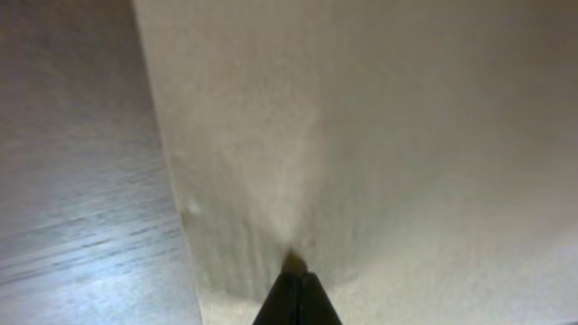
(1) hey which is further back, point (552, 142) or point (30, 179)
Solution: point (552, 142)
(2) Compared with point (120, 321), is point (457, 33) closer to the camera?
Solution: yes
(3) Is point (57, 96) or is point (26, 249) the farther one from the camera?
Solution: point (26, 249)
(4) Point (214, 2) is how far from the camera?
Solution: 16.3 centimetres
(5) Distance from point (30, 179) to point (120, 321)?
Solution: 12.2 centimetres
